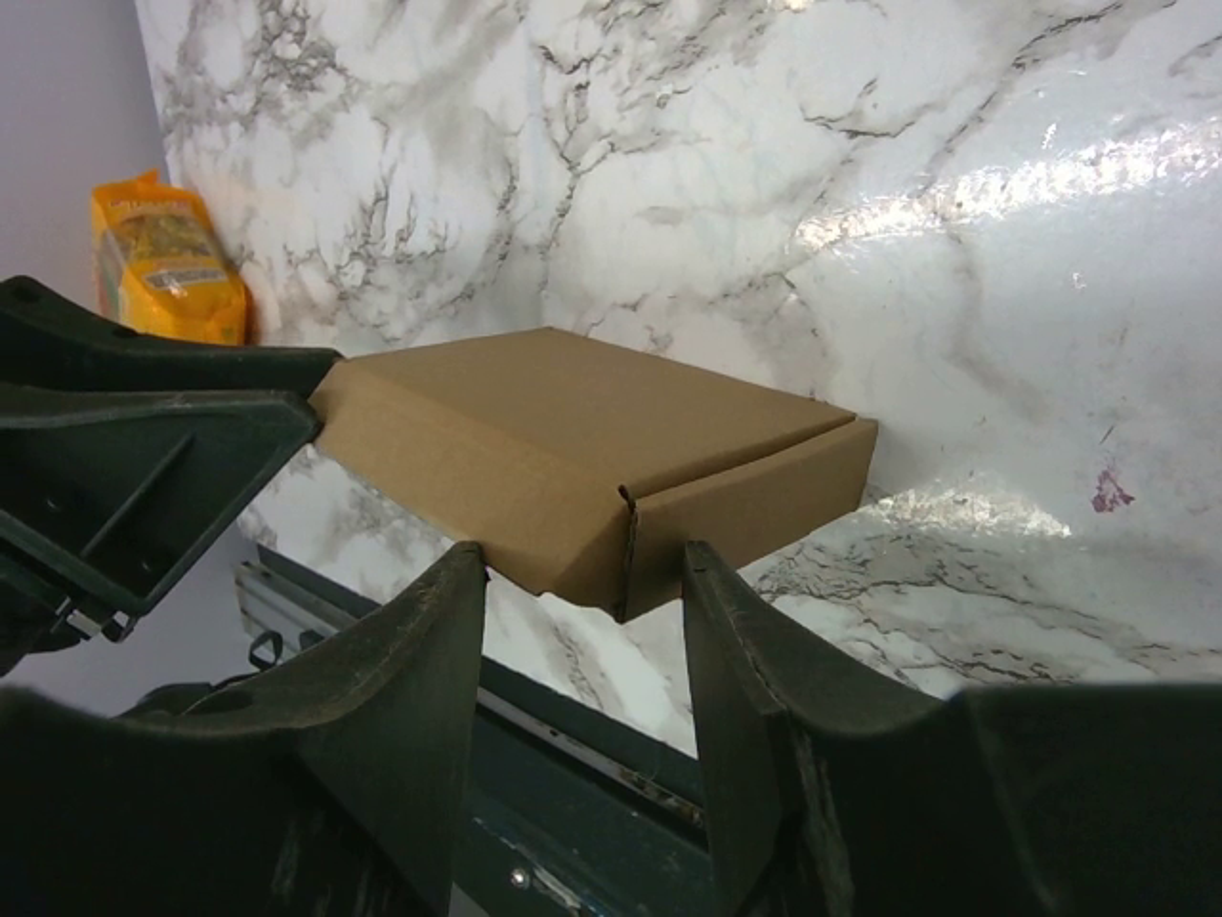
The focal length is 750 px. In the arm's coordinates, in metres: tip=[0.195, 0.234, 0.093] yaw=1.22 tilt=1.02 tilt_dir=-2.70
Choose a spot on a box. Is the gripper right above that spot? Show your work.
Box: pixel (562, 449)
Spot straight below the gripper: (585, 561)
Gap right in the image ~ -0.008 m
Gap up in the image ~ 0.022 m
Image right, in the arm's axes = (cos(yaw), sin(yaw)) = (cos(1.22), sin(1.22)) = (0.344, 0.939)
Image up, in the arm's axes = (-sin(yaw), cos(yaw)) = (-0.939, 0.344)
Move = gap right * image right + gap up * image up = -0.008 * (0.344, 0.939) + 0.022 * (-0.939, 0.344) = (-0.023, 0.000) m
Target = tip + move = (0.195, 0.234) + (-0.023, 0.000) = (0.172, 0.234) m
Distance to move = sqrt((-0.023)**2 + 0.000**2) = 0.023 m
Lined up (within 0.02 m)? 0.023 >= 0.02, so no
